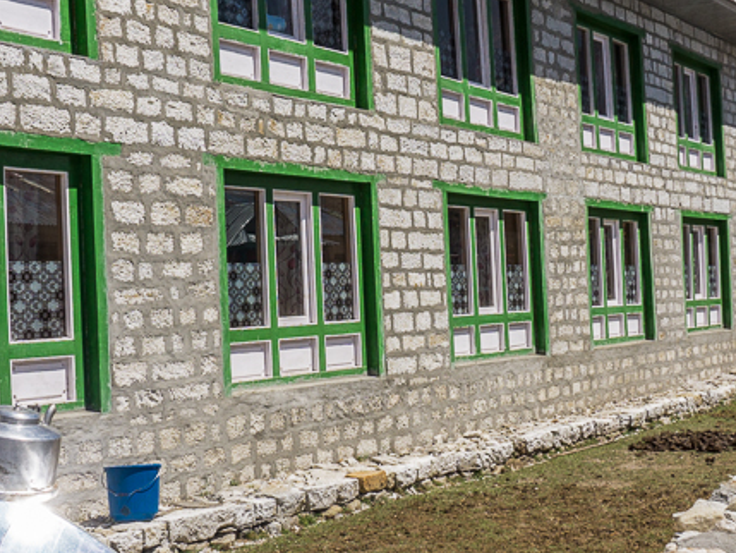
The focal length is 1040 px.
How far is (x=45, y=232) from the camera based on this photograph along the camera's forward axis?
8.11 meters

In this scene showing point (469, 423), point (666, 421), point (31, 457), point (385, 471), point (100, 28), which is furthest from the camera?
point (666, 421)

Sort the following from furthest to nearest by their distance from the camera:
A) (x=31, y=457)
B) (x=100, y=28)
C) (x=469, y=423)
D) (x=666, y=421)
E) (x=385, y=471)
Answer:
(x=666, y=421) > (x=469, y=423) > (x=385, y=471) > (x=100, y=28) > (x=31, y=457)

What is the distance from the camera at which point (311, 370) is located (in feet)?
34.3

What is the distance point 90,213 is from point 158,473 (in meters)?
2.11

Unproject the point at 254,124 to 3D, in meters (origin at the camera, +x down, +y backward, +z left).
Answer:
(-1.43, -9.76, 1.07)

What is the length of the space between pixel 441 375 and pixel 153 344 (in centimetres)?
429

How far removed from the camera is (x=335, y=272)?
10.9m

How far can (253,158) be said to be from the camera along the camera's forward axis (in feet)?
31.8

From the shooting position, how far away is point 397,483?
402 inches

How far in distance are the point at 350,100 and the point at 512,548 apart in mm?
5217

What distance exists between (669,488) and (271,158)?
4.95m

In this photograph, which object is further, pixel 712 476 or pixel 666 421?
pixel 666 421

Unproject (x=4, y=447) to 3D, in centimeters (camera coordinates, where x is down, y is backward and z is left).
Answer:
(45, -277, 97)

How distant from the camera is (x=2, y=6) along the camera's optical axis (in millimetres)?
7835

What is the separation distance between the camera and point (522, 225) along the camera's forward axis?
1413 cm

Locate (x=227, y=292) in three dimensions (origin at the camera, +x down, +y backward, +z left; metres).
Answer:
(0.15, -9.51, 1.29)

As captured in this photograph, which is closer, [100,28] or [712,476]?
[100,28]

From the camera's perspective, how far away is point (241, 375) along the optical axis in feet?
31.8

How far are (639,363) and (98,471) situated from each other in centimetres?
1036

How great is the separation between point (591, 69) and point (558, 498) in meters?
8.27

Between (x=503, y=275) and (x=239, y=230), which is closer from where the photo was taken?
(x=239, y=230)

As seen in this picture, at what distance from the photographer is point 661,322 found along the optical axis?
56.5 feet
